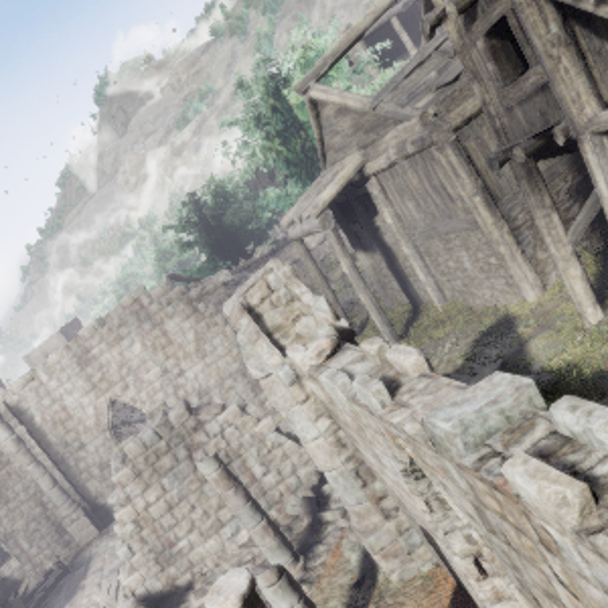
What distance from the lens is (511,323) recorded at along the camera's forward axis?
1832 centimetres

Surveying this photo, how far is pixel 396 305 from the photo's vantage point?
27.5 m

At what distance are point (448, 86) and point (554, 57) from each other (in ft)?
22.4

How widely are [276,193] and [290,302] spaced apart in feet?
86.8

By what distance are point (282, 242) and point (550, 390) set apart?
37.0 m

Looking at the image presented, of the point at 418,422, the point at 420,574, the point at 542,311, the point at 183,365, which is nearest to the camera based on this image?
the point at 418,422

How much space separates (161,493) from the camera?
15.8 m

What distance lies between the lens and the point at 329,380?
843 cm

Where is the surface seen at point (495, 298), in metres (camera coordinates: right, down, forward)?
(5.26, 0.04, 19.95)

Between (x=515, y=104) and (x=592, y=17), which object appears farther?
(x=515, y=104)

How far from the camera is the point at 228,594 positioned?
6.24 metres

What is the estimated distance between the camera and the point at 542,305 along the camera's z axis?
18.1 metres

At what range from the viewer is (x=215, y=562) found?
16184 mm

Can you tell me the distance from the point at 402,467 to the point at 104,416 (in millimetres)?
19570

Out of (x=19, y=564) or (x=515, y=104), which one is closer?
(x=515, y=104)

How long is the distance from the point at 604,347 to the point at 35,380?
19190 millimetres

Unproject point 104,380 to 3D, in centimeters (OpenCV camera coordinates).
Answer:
(-790, 298, 2459)

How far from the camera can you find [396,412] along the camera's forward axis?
672 cm

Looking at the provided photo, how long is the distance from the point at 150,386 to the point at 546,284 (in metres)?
14.3

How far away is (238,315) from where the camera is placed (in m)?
11.1

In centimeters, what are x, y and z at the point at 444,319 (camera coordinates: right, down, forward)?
(433, 66, 2206)

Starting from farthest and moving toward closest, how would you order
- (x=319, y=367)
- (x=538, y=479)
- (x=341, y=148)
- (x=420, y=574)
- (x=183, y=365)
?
(x=183, y=365) → (x=341, y=148) → (x=420, y=574) → (x=319, y=367) → (x=538, y=479)
